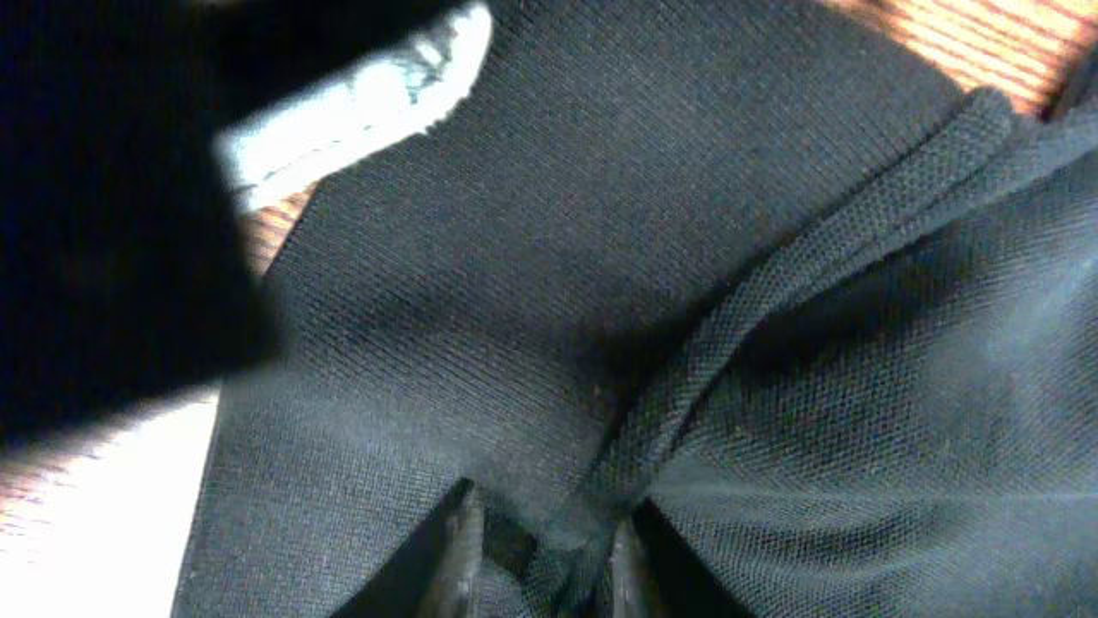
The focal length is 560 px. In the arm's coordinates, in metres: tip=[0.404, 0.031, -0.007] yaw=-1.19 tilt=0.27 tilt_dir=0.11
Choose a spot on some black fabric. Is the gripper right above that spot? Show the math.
Black fabric: pixel (699, 290)
Where the gripper would land: (544, 507)
Offset right in the picture ≈ 0.024 m
Offset up in the picture ≈ 0.038 m
Picture right, in the arm's axes = (cos(yaw), sin(yaw)) = (cos(-1.19), sin(-1.19)) = (0.372, -0.928)
Picture up, in the arm's axes = (-sin(yaw), cos(yaw)) = (0.928, 0.372)
Move = offset right * picture right + offset up * picture up = 0.024 * (0.372, -0.928) + 0.038 * (0.928, 0.372) = (0.044, -0.008) m
Target = tip + move = (0.404, 0.031) + (0.044, -0.008) = (0.448, 0.023) m
Distance to move = sqrt(0.044^2 + (-0.008)^2) = 0.045 m
Lined up (within 0.02 m)? 0.045 >= 0.02, so no
